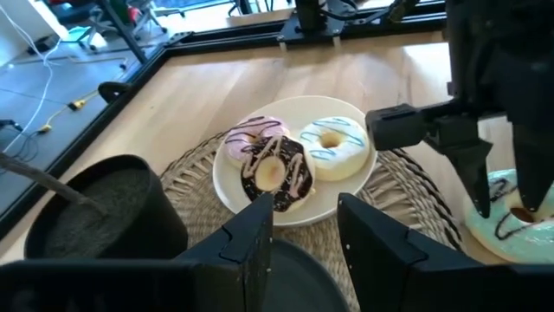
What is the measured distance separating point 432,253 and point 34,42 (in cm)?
600.6

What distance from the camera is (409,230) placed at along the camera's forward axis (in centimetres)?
7.3

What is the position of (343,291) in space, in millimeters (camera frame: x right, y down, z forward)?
(54, 113, 238)

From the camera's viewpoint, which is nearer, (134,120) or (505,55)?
(505,55)

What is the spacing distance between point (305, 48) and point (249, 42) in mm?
133

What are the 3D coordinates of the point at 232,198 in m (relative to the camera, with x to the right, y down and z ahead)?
(-0.052, 0.044, 0.312)

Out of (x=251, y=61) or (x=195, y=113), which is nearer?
(x=195, y=113)

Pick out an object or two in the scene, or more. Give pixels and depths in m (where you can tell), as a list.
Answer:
- chocolate (276, 172): 0.283 m
- white plate (337, 192)
- cream donut (333, 145): 0.313 m

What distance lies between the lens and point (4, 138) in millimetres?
2766

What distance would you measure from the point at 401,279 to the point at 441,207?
0.755 ft

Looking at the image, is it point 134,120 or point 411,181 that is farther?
point 134,120

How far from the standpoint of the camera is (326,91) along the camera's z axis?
43.5 cm

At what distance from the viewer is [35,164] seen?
90.50 inches

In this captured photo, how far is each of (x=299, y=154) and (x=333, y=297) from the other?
0.421 ft

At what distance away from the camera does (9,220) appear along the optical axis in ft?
1.38

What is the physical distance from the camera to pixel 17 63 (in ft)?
14.41

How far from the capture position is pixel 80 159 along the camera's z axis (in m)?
0.50

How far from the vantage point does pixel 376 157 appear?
29.1 cm
